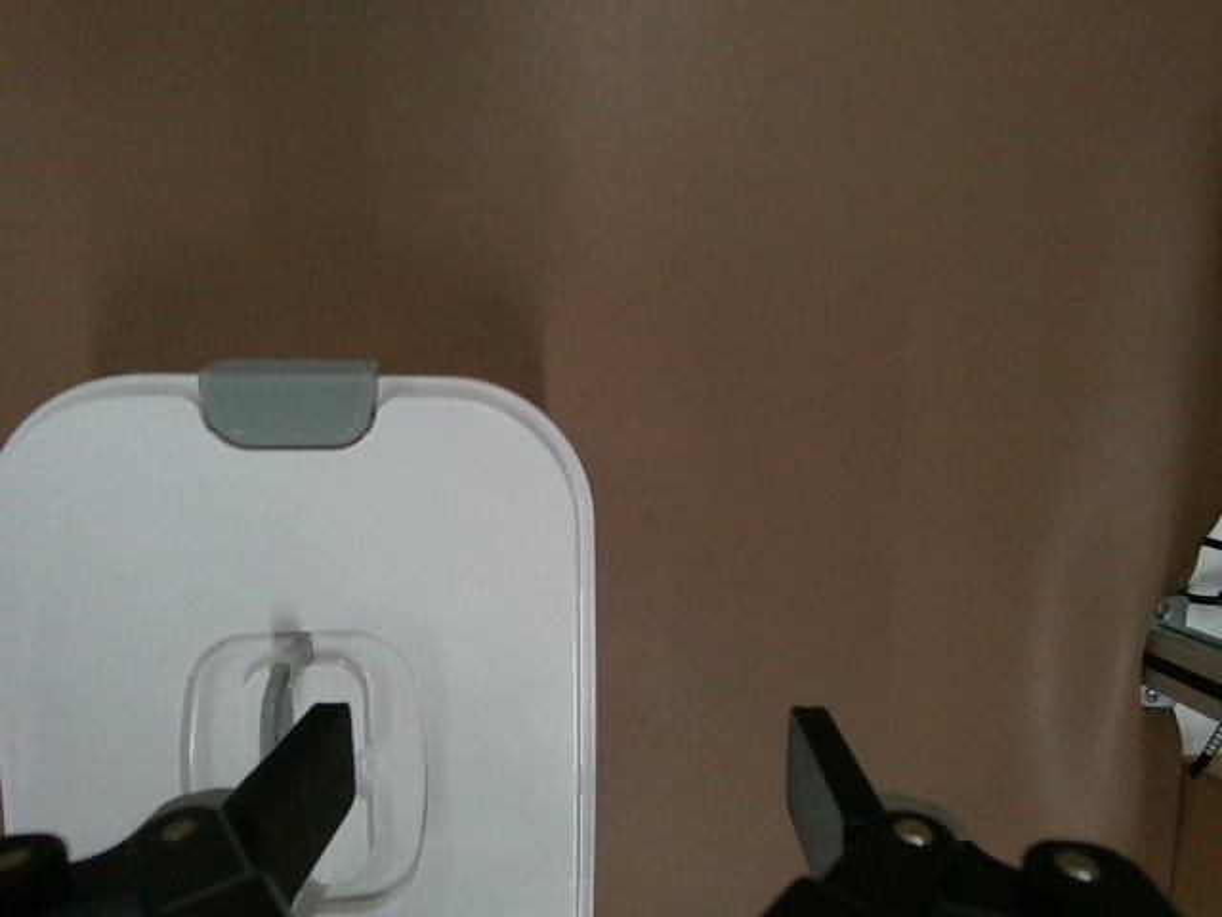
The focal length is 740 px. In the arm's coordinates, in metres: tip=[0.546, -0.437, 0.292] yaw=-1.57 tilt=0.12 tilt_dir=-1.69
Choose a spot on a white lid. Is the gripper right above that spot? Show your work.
White lid: pixel (426, 549)
Going straight down, the gripper lands at: (550, 585)
Gap right in the picture ≈ -0.049 m
Gap up in the picture ≈ 0.017 m
Picture right, in the arm's axes = (cos(yaw), sin(yaw)) = (cos(-1.57), sin(-1.57)) = (0.001, -1.000)
Picture up, in the arm's axes = (-sin(yaw), cos(yaw)) = (1.000, 0.001)
Move = gap right × picture right + gap up × picture up = -0.049 × (0.001, -1.000) + 0.017 × (1.000, 0.001) = (0.017, 0.049) m
Target = tip + move = (0.546, -0.437) + (0.017, 0.049) = (0.563, -0.388) m
Distance to move = √(0.017² + 0.049²) = 0.052 m
Lined up (within 0.02 m)? 0.052 ≥ 0.02, so no
